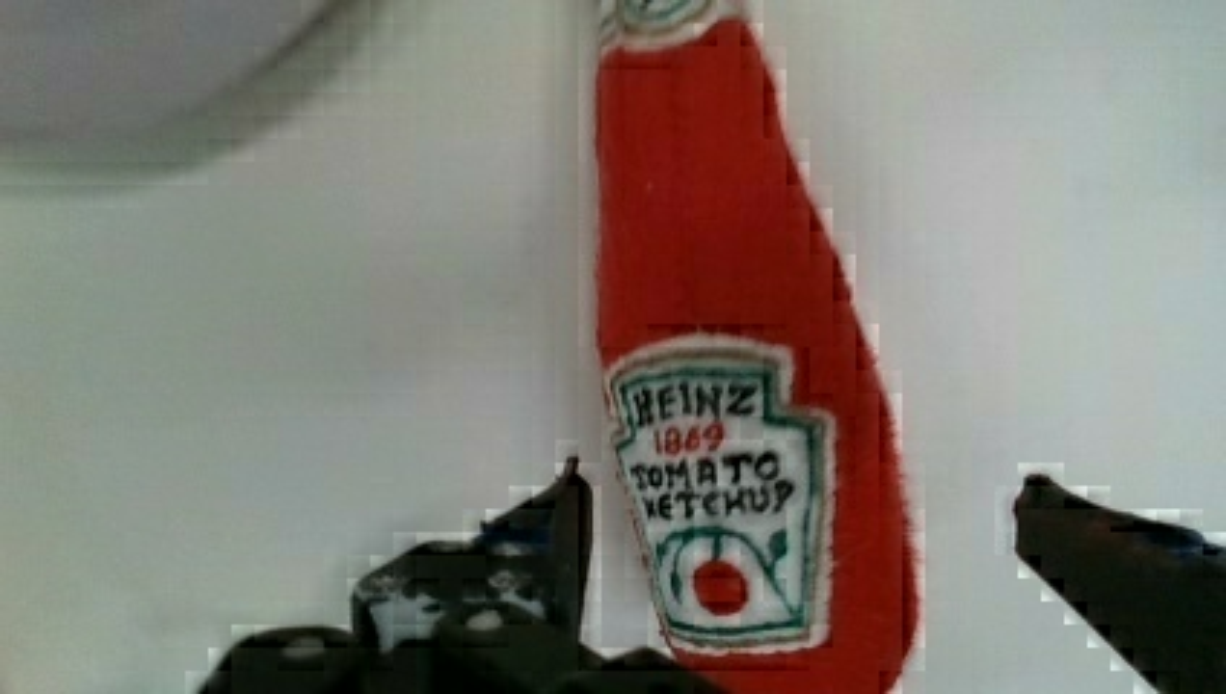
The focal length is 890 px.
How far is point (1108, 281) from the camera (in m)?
0.218
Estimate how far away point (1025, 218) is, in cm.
21.8
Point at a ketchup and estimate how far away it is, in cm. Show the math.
Location: (724, 360)
Edge pixels: (607, 373), (860, 327)
Size in the image = √((860 − 607)² + (373 − 327)²) = 257 px
Actual size ≈ 5.1 cm
Depth = focal length × actual size / size in the image = 890 × 5.1 / 257 = 17.7 cm
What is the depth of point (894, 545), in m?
0.180
